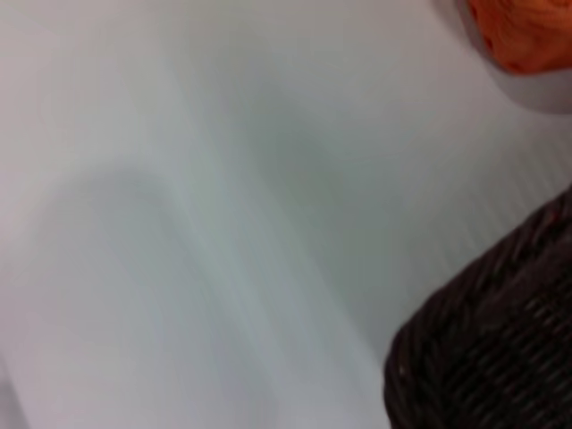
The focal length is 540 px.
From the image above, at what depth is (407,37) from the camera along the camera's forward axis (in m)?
0.338

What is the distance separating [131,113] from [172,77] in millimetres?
33

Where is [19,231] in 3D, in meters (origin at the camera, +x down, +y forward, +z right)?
(0.008, 0.284, -0.141)

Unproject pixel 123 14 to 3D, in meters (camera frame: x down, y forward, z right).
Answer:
(-0.121, 0.329, -0.101)

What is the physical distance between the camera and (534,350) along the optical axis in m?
0.265

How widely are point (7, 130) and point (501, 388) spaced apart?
290 millimetres

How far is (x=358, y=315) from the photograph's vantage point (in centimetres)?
28.2

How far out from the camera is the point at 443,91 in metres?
0.327

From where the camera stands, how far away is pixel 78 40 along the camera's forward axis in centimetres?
32.1

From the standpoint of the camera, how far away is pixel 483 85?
13.02 inches

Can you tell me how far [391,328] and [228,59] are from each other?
0.595 feet

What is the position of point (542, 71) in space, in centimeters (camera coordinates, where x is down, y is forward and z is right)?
(-8.3, 31.7, 14.5)

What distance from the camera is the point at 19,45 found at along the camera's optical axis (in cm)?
31.8

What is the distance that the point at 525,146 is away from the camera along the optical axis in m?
0.319

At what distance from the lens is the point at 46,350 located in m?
0.266

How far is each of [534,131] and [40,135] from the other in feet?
0.926

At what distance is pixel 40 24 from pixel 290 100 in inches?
6.07

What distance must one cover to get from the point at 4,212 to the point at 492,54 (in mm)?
289
